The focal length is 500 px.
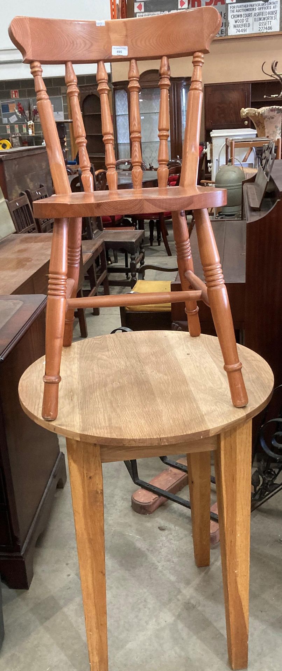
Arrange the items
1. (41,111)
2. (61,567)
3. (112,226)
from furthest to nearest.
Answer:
(112,226), (61,567), (41,111)

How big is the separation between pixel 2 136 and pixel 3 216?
7.22m

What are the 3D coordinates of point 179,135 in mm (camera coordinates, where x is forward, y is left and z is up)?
(7922, -616, 3187)

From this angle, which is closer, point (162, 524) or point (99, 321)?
point (162, 524)

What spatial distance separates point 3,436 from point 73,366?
0.29 meters

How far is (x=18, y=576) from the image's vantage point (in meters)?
1.40

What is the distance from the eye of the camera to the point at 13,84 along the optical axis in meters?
8.95

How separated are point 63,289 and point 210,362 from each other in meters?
0.38

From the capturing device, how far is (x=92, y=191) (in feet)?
3.67

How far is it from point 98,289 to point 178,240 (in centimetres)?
321

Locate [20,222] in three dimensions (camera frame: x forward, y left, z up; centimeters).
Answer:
(340, 83, 78)

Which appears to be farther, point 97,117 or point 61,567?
point 97,117

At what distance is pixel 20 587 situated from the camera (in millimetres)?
1429

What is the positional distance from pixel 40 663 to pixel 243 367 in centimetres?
89

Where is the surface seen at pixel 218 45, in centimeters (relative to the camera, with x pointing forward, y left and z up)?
(805, -125, 471)

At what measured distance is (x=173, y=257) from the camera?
549 cm

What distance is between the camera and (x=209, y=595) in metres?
1.39

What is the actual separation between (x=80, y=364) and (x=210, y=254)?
0.41 m

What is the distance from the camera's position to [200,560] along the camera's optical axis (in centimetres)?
147

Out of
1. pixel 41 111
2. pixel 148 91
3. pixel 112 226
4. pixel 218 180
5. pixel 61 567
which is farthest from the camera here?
pixel 148 91

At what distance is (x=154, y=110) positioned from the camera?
782 centimetres

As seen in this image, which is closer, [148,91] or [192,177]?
[192,177]

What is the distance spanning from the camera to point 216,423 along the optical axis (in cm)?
85
